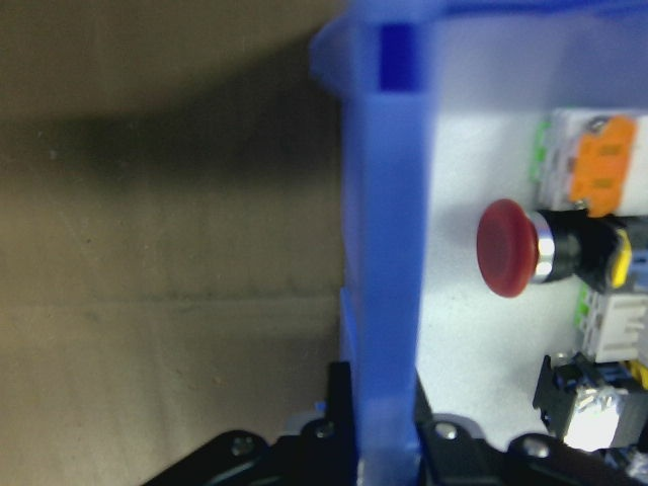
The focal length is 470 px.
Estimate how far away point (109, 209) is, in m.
0.221
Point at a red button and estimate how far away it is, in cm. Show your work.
Location: (507, 238)
Edges: (507, 199), (507, 296)
Span in pixels = 296 - 199 = 97 px
True span ~ 3.8 cm
Distance from the camera = focal length * true span / span in pixels = 470 * 3.8 / 97 = 18.4 cm
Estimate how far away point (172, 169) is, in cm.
21.7
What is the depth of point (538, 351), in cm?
24.1
